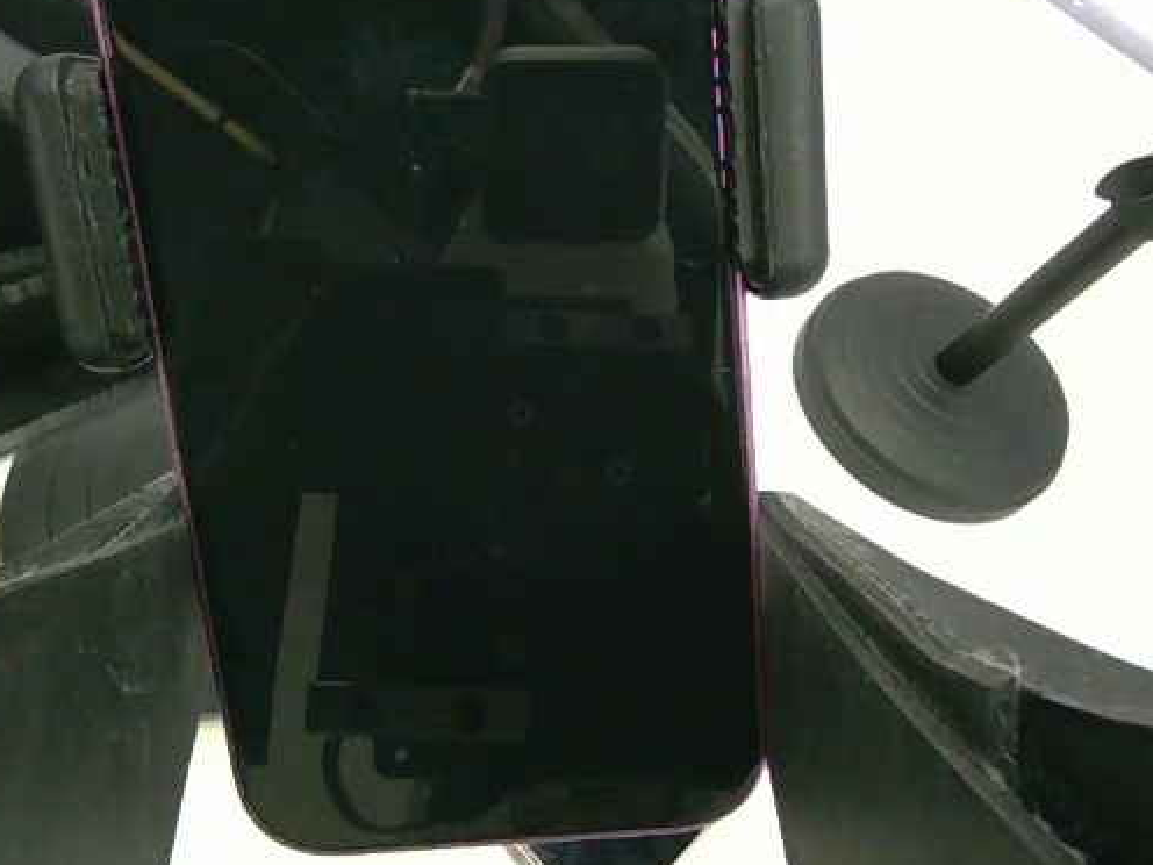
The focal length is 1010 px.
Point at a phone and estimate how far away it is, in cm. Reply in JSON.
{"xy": [407, 22], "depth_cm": 10.9}
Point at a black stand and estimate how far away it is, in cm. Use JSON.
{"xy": [935, 403], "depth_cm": 38.5}
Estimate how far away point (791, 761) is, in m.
0.122
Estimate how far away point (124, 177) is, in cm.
11.2
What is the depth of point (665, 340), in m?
0.118
